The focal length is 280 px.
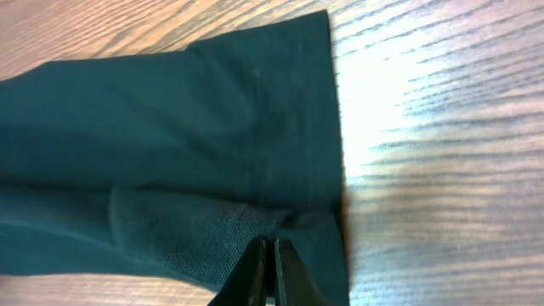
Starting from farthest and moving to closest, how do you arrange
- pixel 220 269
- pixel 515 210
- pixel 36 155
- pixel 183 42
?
pixel 36 155 → pixel 183 42 → pixel 220 269 → pixel 515 210

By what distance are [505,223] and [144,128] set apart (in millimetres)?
239

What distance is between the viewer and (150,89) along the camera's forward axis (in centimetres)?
21.1

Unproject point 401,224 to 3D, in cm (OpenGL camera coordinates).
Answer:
(7.5, -4.2, -15.7)

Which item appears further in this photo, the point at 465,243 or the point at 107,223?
the point at 107,223

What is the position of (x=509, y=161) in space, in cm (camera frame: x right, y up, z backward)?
(12.2, -0.5, -13.9)

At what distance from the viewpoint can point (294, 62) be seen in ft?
0.582

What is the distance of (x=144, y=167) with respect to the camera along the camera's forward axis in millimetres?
221

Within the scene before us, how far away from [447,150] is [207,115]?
15.0cm

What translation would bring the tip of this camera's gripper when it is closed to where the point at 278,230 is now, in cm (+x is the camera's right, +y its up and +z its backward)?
(0.6, -1.4, -7.5)

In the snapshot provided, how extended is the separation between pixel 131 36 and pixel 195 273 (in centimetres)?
19.6

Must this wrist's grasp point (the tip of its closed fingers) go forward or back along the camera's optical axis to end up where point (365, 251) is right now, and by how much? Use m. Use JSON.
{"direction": "forward", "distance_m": 0.068}

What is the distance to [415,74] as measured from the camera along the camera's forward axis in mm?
155

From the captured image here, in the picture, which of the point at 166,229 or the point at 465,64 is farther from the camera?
the point at 166,229

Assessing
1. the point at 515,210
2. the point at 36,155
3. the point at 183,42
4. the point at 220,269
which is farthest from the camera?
the point at 36,155

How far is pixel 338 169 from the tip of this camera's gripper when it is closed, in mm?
88

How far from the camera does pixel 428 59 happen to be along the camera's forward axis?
0.499 feet

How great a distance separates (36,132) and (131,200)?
134 millimetres

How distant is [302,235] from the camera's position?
0.545ft

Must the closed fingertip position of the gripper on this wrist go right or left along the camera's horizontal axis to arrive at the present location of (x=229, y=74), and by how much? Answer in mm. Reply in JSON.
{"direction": "left", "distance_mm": 28}

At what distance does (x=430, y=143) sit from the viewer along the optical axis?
152 mm

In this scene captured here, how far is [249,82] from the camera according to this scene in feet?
0.613

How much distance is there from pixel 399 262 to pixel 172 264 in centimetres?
14.6

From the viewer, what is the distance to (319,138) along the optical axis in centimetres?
17.3

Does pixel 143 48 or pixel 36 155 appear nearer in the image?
pixel 143 48

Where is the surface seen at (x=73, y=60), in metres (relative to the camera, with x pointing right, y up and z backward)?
(-0.178, 0.083, -0.247)

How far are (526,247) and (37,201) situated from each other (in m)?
0.363
